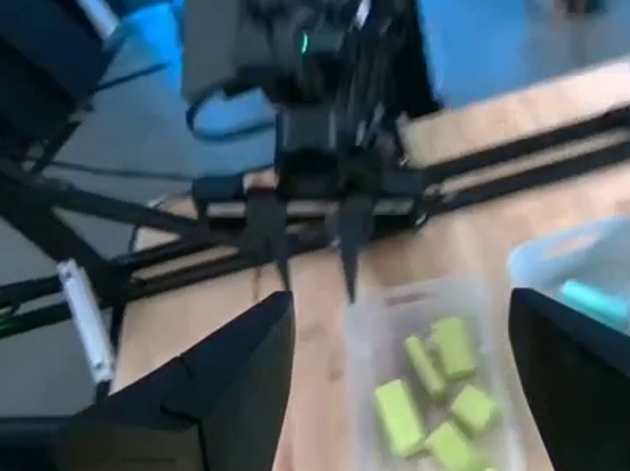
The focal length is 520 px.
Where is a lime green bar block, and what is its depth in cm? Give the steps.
Location: (393, 397)
Edges: (389, 383), (412, 454)
Size in pixels = sqrt((412 - 389)**2 + (454 - 383)**2) = 75 px
Real size ~ 6.6 cm
Distance from the camera = focal length * real size / size in pixels = 520 * 6.6 / 75 = 45.8 cm
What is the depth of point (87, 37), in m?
3.026
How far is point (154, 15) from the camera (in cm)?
336.4
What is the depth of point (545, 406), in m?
0.091
